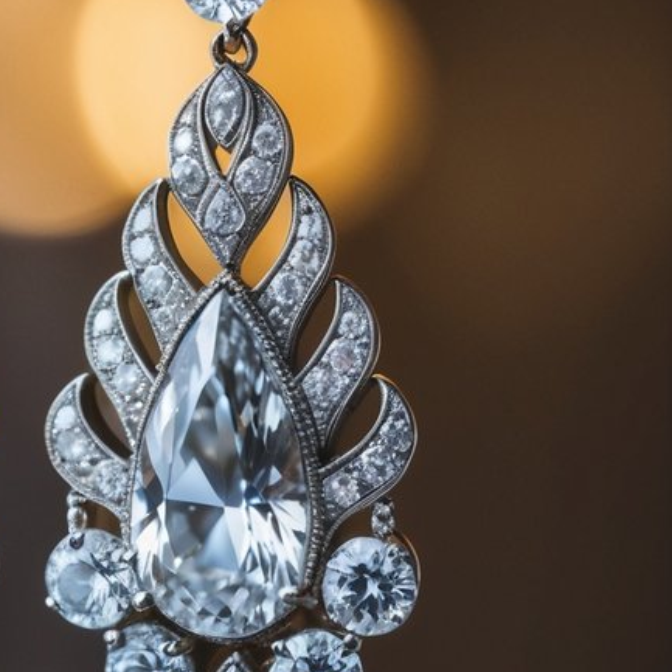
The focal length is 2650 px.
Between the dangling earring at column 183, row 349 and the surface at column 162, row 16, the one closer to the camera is the dangling earring at column 183, row 349.
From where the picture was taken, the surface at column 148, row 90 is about 14.2 cm away.
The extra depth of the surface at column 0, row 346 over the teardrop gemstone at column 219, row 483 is 3.4 cm.
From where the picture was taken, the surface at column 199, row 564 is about 11.0 cm away.
